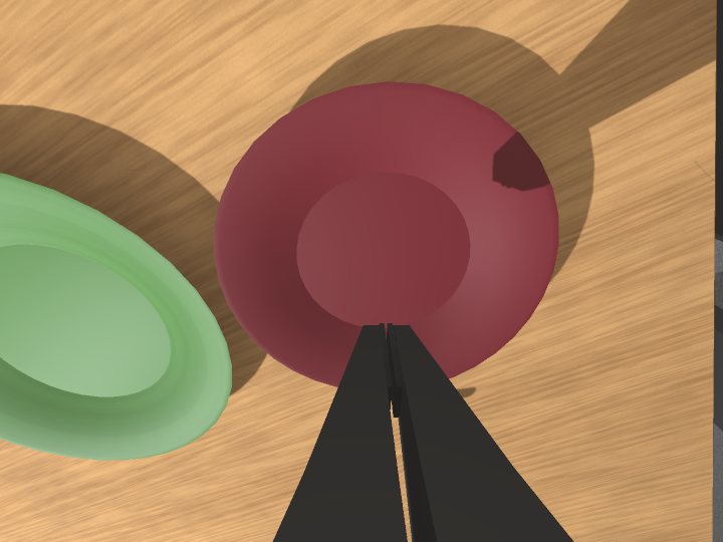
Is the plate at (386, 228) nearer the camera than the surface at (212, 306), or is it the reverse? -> the plate at (386, 228)
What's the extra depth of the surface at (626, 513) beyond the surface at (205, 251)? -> 13 centimetres
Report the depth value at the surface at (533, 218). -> 14 centimetres
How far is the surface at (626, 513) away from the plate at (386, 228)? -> 36 centimetres
